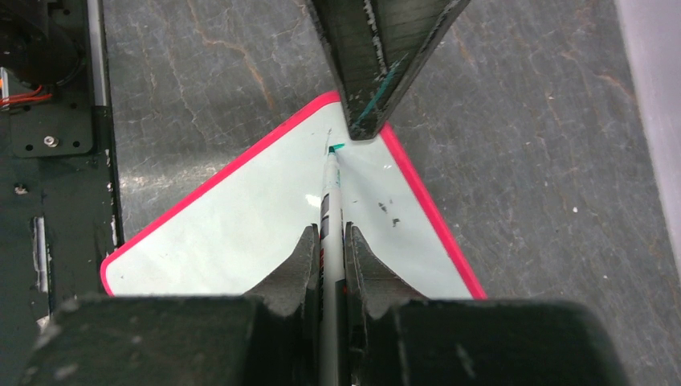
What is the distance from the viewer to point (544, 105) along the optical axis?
0.477m

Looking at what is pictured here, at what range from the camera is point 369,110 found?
16.6 centimetres

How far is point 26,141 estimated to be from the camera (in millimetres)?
335

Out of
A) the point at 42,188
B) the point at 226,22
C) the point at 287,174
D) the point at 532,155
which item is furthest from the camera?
the point at 532,155

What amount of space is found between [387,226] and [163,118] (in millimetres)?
304

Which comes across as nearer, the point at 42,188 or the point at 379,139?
the point at 379,139

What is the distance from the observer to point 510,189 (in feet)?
1.476

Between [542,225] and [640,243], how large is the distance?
0.527 feet

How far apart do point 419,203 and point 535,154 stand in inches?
14.61

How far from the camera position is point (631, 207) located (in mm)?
487

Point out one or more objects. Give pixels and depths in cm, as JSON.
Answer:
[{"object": "white marker", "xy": [331, 200], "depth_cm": 14.3}, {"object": "board", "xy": [233, 234], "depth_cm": 24.1}]

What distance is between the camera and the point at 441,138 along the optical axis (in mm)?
438

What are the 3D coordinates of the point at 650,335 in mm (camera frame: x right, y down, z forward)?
(422, 192, 467)

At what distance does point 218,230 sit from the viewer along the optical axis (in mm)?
244

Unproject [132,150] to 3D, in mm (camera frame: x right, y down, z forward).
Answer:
(-218, -46, 363)

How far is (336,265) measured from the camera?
97 millimetres

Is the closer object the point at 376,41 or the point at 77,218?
the point at 376,41

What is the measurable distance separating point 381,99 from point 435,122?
0.301 m
